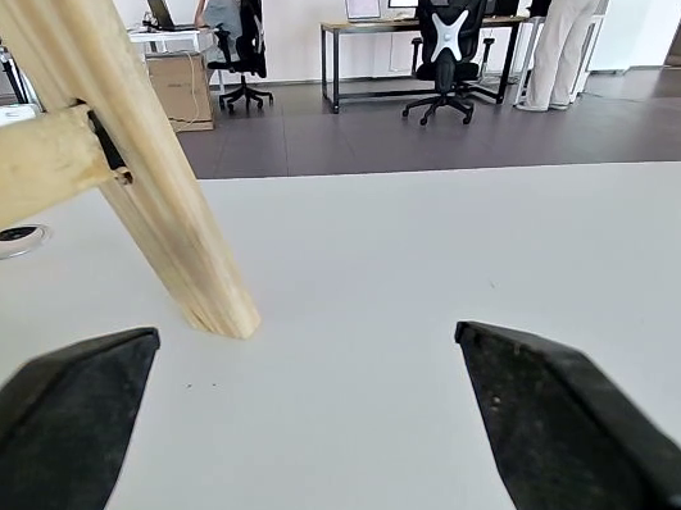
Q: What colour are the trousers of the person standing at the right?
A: The trousers are off-white.
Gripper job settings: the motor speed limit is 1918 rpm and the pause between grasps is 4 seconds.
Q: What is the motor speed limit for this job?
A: The motor speed limit is 1918 rpm.
Q: Tell me if the leg seen at [158, 195] is nearer to the camera than 3 inches. Answer yes or no.
A: No.
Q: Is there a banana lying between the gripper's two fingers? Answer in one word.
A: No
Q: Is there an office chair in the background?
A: Yes, there is an office chair in the background.
Q: Please identify which of point [268, 332] and point [308, 501] is nearest the camera.
A: Point [308, 501].
